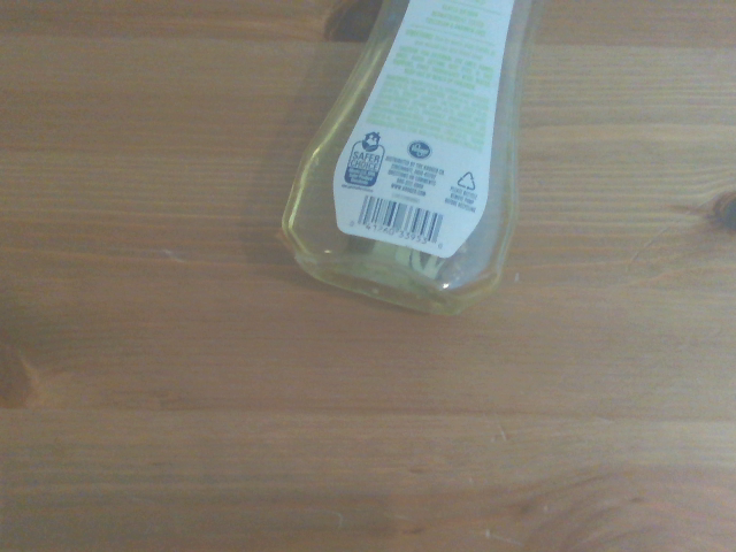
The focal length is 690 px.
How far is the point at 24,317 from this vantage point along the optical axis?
0.819 ft

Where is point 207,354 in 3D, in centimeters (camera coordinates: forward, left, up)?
(24.7, 5.6, -2.5)

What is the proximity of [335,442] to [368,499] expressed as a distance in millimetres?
22

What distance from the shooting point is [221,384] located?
245mm

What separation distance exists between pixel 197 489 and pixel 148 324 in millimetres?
60

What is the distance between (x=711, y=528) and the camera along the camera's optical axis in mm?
236

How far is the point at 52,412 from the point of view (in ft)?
0.798

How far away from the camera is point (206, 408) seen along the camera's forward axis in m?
0.243

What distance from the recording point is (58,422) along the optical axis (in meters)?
0.243

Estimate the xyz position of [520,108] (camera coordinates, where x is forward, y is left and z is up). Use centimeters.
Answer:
(26.4, -5.9, 6.7)

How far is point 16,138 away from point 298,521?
0.572ft

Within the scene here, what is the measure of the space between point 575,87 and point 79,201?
190mm

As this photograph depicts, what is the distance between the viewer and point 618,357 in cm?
24.6

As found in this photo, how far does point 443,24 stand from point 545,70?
0.155 feet

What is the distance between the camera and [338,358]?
247mm

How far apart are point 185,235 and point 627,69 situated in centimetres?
17.7

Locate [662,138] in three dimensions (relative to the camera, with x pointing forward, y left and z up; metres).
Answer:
(0.262, -0.111, 0.054)

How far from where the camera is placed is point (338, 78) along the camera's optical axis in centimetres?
26.6
